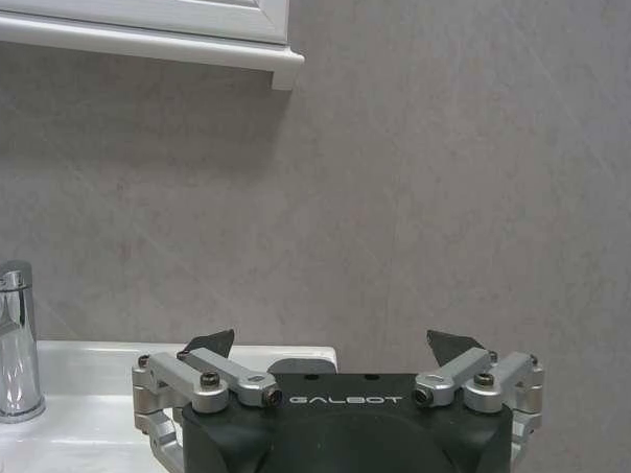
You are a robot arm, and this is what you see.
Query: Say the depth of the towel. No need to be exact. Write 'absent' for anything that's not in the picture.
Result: absent
Query: How far is the chrome tap @ (13, 341) to the surface at (569, 108)? No need to be exact. Write 'absent' for anything that's not in the picture.
Result: About 31 inches.
Query: Find the washbasin. Give the pixel, then the depth in inches. Write 'absent' for anything that's not in the picture.
Result: (77, 408), 20 inches
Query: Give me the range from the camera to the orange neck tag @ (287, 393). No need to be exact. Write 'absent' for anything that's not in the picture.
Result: absent
